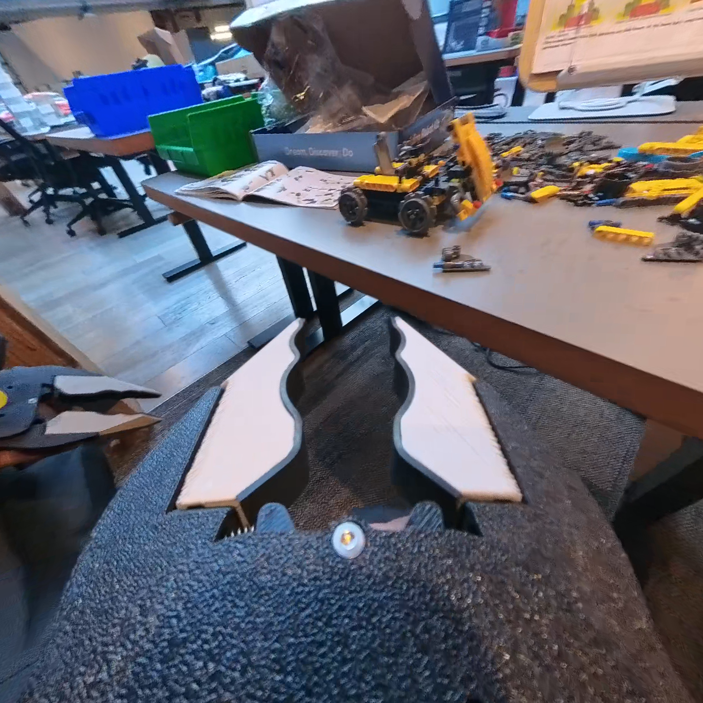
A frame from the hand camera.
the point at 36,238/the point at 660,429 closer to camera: point at 660,429
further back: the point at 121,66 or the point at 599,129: point at 121,66
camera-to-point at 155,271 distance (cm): 196.7
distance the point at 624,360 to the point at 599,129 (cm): 56.5
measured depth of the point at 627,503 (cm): 65.8
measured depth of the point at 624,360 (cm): 16.7
